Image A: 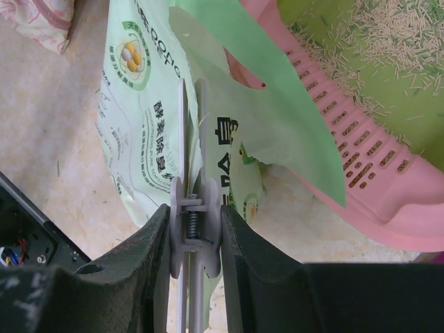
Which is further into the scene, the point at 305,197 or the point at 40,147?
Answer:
point at 40,147
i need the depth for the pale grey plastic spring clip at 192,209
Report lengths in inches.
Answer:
5.2
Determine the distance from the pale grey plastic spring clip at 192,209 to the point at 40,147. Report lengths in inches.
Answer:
18.8
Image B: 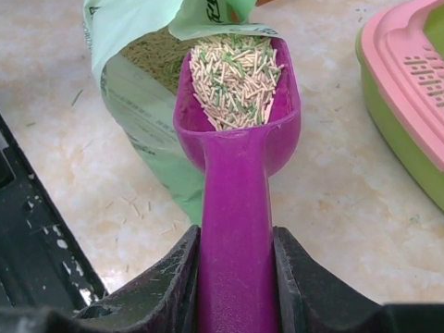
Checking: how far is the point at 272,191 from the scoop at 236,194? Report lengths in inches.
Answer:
10.7
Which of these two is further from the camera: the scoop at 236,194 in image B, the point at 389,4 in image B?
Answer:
point at 389,4 in image B
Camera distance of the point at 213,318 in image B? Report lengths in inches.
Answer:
4.2
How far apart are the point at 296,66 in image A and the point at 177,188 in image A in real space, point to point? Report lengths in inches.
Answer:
7.2
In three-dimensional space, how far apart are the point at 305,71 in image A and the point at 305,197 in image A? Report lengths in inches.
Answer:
5.7
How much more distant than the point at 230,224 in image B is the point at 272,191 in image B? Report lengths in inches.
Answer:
10.8
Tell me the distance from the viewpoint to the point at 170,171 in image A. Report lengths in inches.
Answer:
8.2
